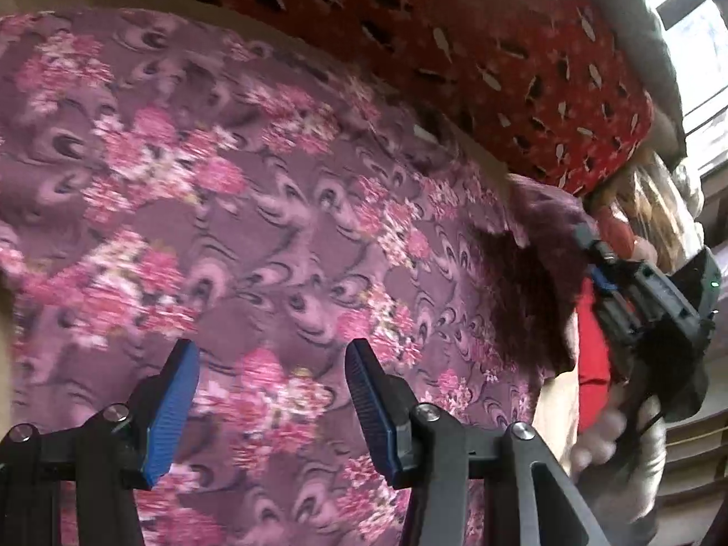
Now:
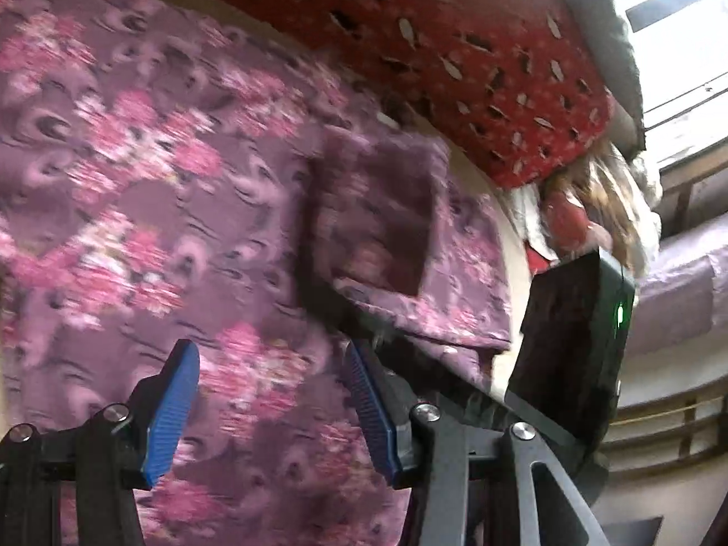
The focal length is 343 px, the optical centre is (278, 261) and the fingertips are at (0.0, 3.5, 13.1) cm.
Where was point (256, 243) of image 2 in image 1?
[280, 265]
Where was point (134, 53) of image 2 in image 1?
[154, 70]
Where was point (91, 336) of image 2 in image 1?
[99, 357]
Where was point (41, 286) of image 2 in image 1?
[51, 304]
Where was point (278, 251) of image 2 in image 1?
[304, 274]
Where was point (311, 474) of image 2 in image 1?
[329, 509]
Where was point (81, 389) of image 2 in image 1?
[86, 409]
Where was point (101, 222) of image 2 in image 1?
[114, 242]
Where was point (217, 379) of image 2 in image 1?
[231, 408]
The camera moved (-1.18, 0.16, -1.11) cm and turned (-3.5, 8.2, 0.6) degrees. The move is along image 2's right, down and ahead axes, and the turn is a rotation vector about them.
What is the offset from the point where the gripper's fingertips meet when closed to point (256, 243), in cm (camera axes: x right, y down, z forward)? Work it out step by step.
In image 1: (280, 265)
Lens distortion: small
Corrected for the turn = (280, 265) rotated by (3.5, -8.2, -0.6) degrees = (231, 244)
Parallax in x = 231 - 256 = -25 px
Pixels from centre = 231 - 278 = -47 px
Depth = (focal length * move right - pixels from centre * move ahead) / parallax = (343 * (-1.18) - (-47) * (-1.11)) / (-25) = (-404.74 - 52.17) / (-25) = -456.91 / (-25) = 18.3 cm
Right of the camera = (x - centre x) * depth / focal length = (256 - 278) * 18.3 / 343 = -1.2 cm
Down from the camera = (y - centre y) * depth / focal length = (243 - 261) * 18.3 / 343 = -1.0 cm
Offset = (right, down, depth) - fingertips = (-1.2, -1.0, 18.3) - (0.0, 3.5, 13.1) = (-1.2, -4.5, 5.2) cm
If I closed now, would that point be between the fingertips? no
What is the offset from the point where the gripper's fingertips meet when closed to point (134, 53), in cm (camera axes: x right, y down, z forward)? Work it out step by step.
In image 1: (154, 70)
Lens distortion: too large to triangulate
Depth by eye: about 15.4 cm
Right of the camera: about -8.1 cm
Down from the camera: about -11.6 cm
Offset = (right, down, depth) - fingertips = (-8.1, -11.6, 15.4) - (0.0, 3.5, 13.1) = (-8.1, -15.1, 2.3) cm
If I closed now, would that point be between the fingertips? no
